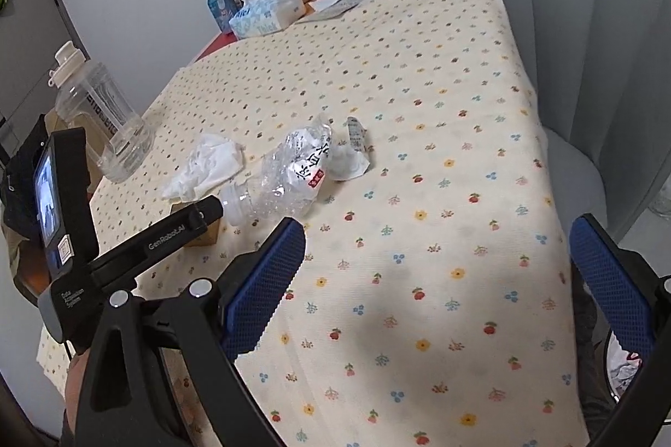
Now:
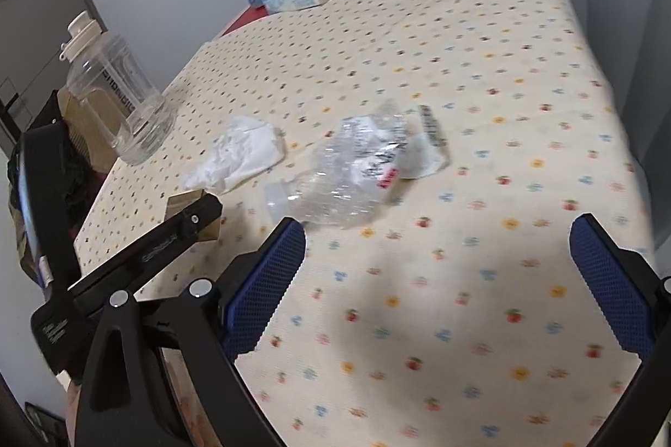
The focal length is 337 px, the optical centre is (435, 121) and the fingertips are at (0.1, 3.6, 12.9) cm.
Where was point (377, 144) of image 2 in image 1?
[308, 150]
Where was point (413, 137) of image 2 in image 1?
[344, 145]
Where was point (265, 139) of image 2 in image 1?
[227, 152]
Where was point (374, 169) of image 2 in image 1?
[304, 170]
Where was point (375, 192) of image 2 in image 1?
[308, 190]
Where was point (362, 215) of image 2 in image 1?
[298, 212]
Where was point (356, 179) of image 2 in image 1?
[291, 180]
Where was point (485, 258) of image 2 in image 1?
[397, 245]
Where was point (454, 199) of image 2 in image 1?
[375, 196]
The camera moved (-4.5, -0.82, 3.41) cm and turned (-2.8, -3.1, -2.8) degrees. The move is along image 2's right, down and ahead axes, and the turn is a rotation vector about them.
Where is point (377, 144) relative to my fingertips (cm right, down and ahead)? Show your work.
Same point in image 1: (308, 150)
Lens distortion: too large to triangulate
Depth: about 20.1 cm
Right of the camera = (x - centre x) * depth / focal length = (377 - 435) * 20.1 / 337 = -3.5 cm
Down from the camera = (y - centre y) * depth / focal length = (144 - 121) * 20.1 / 337 = 1.4 cm
Offset = (right, down, depth) - fingertips = (-3.5, 1.4, 20.1) - (0.1, 3.6, 12.9) = (-3.6, -2.2, 7.2) cm
Would closing now pinch that exact spot? no
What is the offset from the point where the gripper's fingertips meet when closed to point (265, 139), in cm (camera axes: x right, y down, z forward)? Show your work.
Same point in image 1: (227, 152)
Lens distortion: too large to triangulate
Depth: about 27.5 cm
Right of the camera: about -15.3 cm
Down from the camera: about 1.6 cm
Offset = (right, down, depth) - fingertips = (-15.3, 1.6, 27.5) - (0.1, 3.6, 12.9) = (-15.4, -2.0, 14.6) cm
Would closing now pinch that exact spot? no
